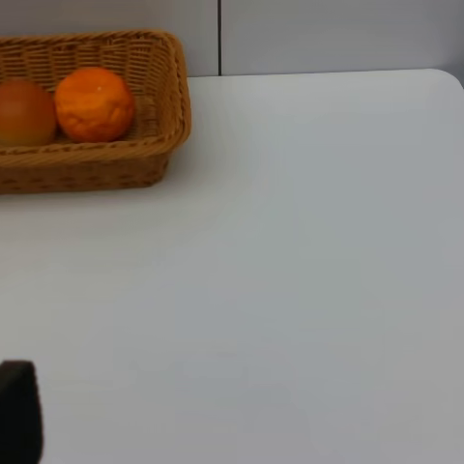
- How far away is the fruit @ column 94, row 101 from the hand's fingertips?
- 44 centimeters
